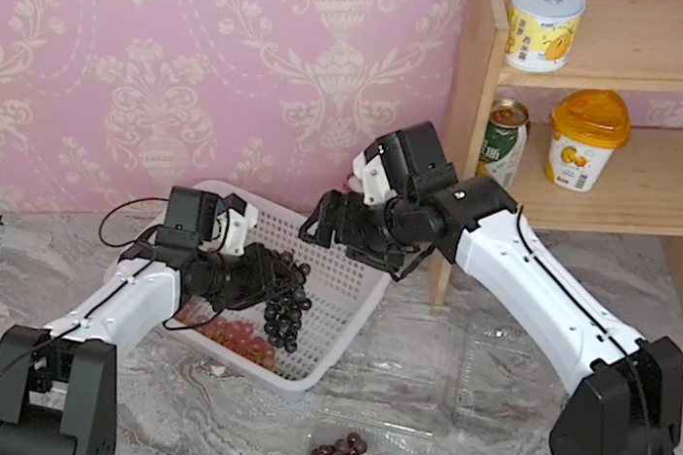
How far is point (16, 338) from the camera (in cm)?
58.2
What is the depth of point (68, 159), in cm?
117.9
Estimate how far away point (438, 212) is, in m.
0.699
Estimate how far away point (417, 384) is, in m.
1.027
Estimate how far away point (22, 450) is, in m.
0.571
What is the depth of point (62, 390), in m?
0.612
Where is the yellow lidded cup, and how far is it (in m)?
(587, 126), 0.896 m
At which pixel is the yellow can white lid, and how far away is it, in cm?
(543, 23), 73.2 cm
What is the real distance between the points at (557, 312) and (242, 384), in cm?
52.1
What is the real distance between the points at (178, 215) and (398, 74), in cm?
42.1
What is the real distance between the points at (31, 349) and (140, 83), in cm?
59.8
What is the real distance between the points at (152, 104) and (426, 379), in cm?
57.3
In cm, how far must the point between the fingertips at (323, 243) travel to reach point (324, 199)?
9.7
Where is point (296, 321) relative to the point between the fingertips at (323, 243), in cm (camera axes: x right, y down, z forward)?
-3.5, 10.3, 4.8
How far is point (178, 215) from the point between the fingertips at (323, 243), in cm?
20.3
